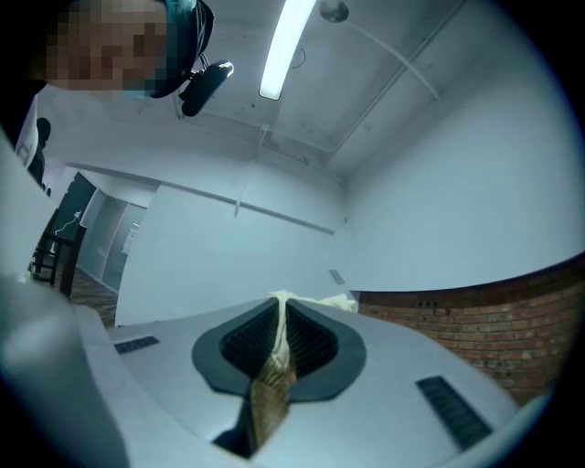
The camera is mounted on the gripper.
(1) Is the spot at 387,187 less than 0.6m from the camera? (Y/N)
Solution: N
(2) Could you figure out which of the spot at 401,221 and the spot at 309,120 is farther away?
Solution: spot at 309,120
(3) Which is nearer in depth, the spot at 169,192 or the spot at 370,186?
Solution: spot at 169,192
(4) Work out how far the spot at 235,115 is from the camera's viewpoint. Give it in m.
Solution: 1.46
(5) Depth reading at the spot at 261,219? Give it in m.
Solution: 1.43
